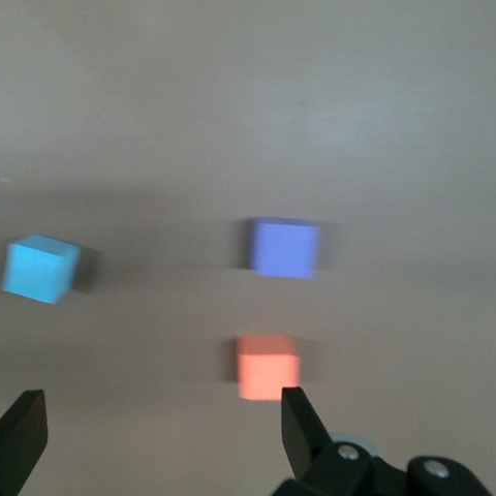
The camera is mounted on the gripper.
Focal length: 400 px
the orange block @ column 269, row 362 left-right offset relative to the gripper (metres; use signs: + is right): 0.11
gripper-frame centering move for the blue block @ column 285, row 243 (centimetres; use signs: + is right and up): (12, 3)
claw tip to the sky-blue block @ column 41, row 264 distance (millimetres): 352
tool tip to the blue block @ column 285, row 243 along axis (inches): 11
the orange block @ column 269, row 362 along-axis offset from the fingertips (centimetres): 31
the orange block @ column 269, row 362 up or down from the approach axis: down
